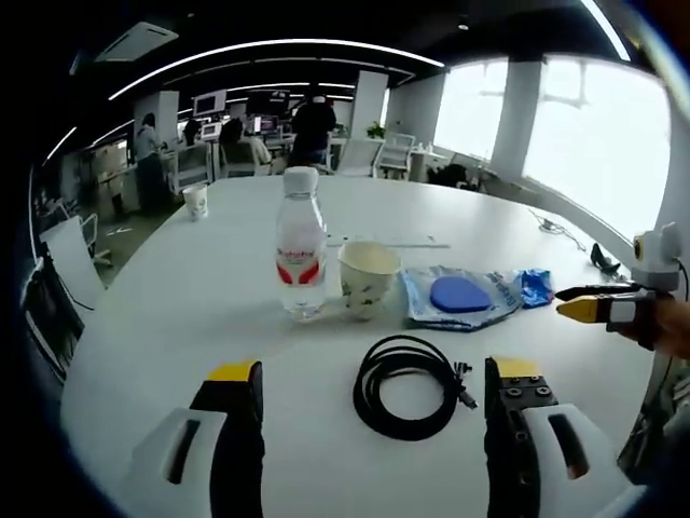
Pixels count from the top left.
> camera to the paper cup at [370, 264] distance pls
28.5 centimetres
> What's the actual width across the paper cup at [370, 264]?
5.8 centimetres
